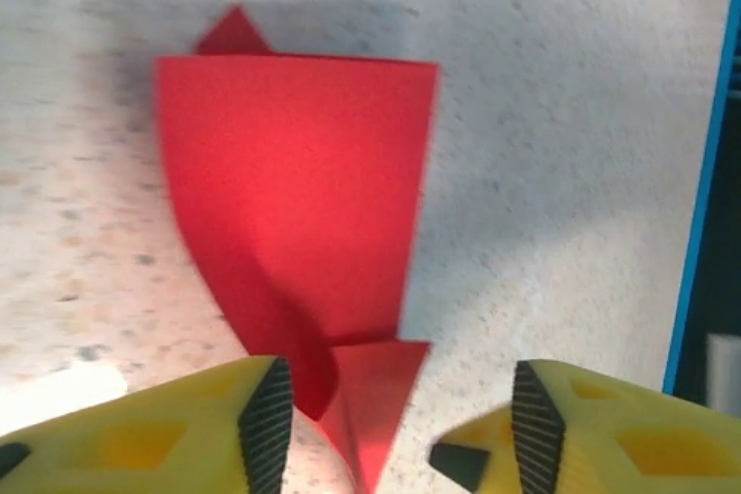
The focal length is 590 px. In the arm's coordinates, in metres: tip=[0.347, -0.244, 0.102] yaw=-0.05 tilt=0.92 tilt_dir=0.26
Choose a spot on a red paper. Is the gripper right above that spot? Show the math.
Red paper: at (294, 153)
Where the gripper would land: (126, 252)
Offset right in the image ≈ 0.044 m
Offset up in the image ≈ 0.020 m
Image right, in the arm's axes = (cos(yaw), sin(yaw)) = (cos(-0.05), sin(-0.05)) = (0.999, -0.050)
Image up, in the arm's axes = (-sin(yaw), cos(yaw)) = (0.050, 0.999)
Move = offset right × image right + offset up × image up = 0.044 × (0.999, -0.050) + 0.020 × (0.050, 0.999) = (0.045, 0.018) m
Goal = tip + move = (0.347, -0.244) + (0.045, 0.018) = (0.392, -0.226) m
Distance to move = √(0.045² + 0.018²) = 0.048 m
Lined up (within 0.02 m)? 0.048 ≥ 0.02, so no
